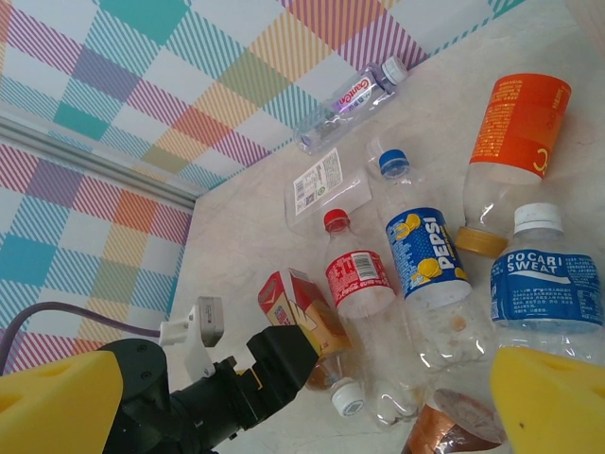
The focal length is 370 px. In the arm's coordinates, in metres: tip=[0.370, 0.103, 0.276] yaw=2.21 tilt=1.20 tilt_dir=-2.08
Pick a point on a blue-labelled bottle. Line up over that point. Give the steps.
Blue-labelled bottle: pixel (450, 328)
Spot straight below the gripper: (592, 421)
Offset right in the picture ≈ -0.080 m
Offset up in the picture ≈ 0.079 m
Picture right, in the arm's axes = (cos(yaw), sin(yaw)) = (cos(2.21), sin(2.21)) = (-0.597, 0.803)
Picture up, in the arm's axes = (-sin(yaw), cos(yaw)) = (-0.803, -0.597)
Move = offset right * picture right + offset up * picture up = -0.080 * (-0.597, 0.803) + 0.079 * (-0.803, -0.597) = (-0.016, -0.111) m
New position = tip + move = (0.370, 0.103) + (-0.016, -0.111) = (0.354, -0.008) m
Distance to move = sqrt((-0.016)^2 + (-0.111)^2) = 0.112 m
Lined up before the move (within 0.02 m)? 0.112 >= 0.02, so no
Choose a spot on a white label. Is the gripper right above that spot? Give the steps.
White label: pixel (312, 186)
Spot straight below the gripper: (592, 421)
Offset right in the picture ≈ -0.201 m
Offset up in the picture ≈ 0.286 m
Picture right, in the arm's axes = (cos(yaw), sin(yaw)) = (cos(2.21), sin(2.21)) = (-0.597, 0.803)
Picture up, in the arm's axes = (-sin(yaw), cos(yaw)) = (-0.803, -0.597)
Move = offset right * picture right + offset up * picture up = -0.201 * (-0.597, 0.803) + 0.286 * (-0.803, -0.597) = (-0.110, -0.332) m
New position = tip + move = (0.370, 0.103) + (-0.110, -0.332) = (0.260, -0.229) m
Distance to move = sqrt((-0.110)^2 + (-0.332)^2) = 0.350 m
Lined up (within 0.02 m)? 0.350 >= 0.02, so no
